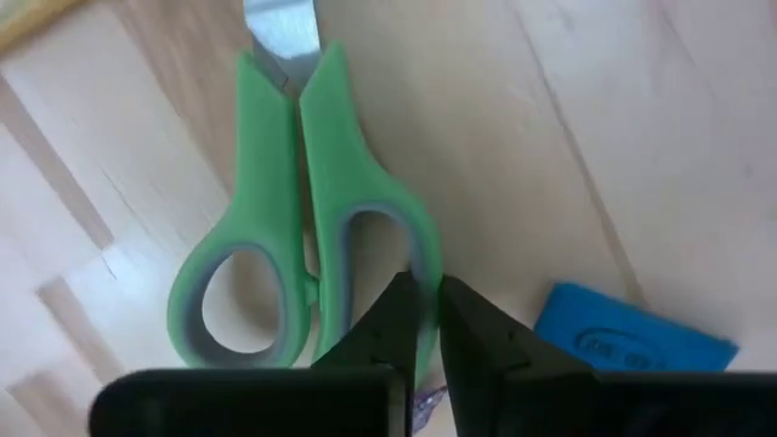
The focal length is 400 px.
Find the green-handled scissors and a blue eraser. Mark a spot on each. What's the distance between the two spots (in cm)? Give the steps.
Green-handled scissors: at (355, 188), depth ≈ 9.1 cm
Blue eraser: at (619, 338), depth ≈ 9.6 cm
Difference in the image plane ≈ 7.4 cm
Depth difference = 9.6 - 9.1 = 0.5 cm
Straight-line distance = √(difference in the image plane² + depth difference²) = √(7.4² + 0.5²) = 7.4 cm
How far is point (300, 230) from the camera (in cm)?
9.7
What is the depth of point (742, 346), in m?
0.094
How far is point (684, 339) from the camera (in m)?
0.094
